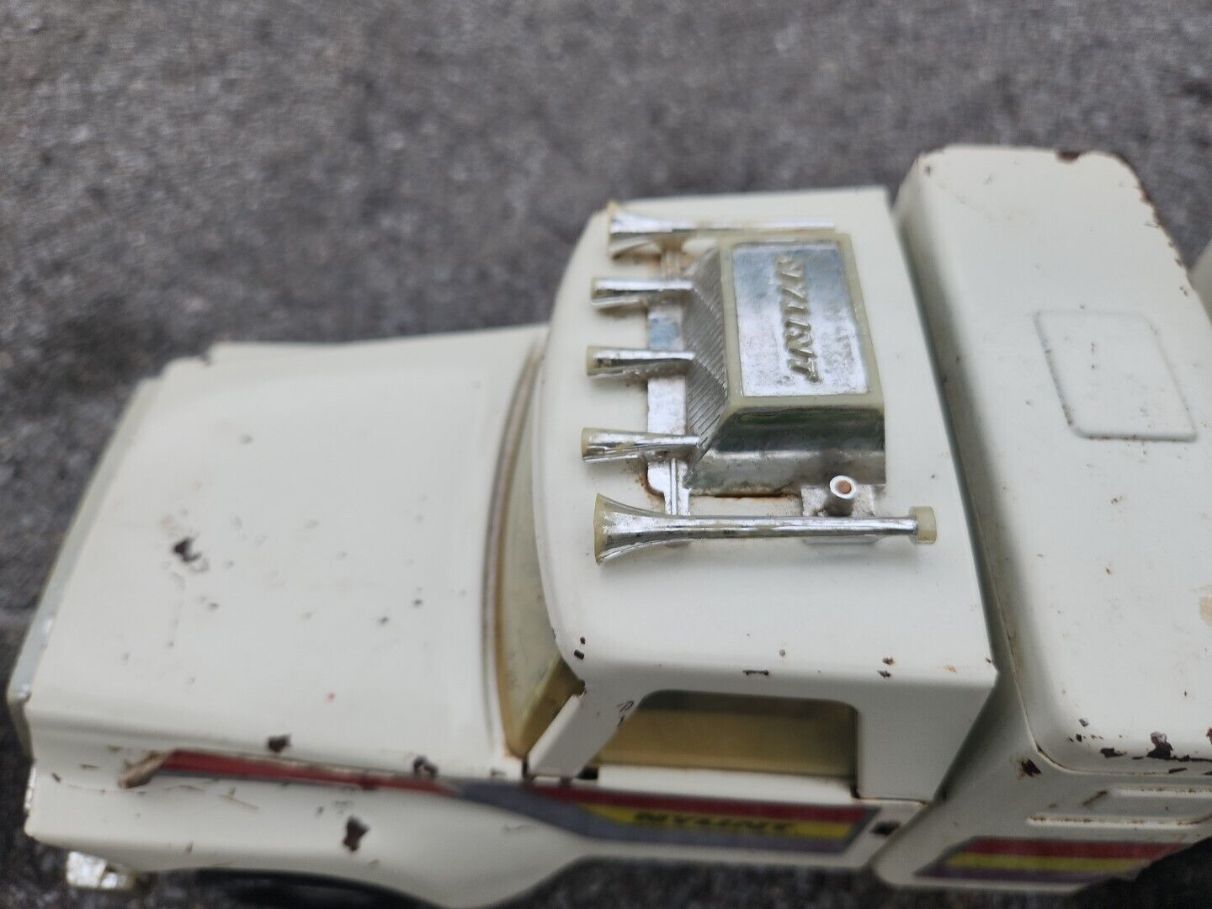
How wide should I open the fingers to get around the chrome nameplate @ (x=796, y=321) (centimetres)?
About 2.6 centimetres, judging by the image.
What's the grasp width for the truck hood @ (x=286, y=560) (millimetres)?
Best guess: 120 millimetres.
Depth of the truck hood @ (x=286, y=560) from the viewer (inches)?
11.2 inches from the camera.
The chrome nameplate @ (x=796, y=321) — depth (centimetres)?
Depth: 25.1 centimetres.
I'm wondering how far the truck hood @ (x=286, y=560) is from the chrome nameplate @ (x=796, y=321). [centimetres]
approx 13.4 centimetres
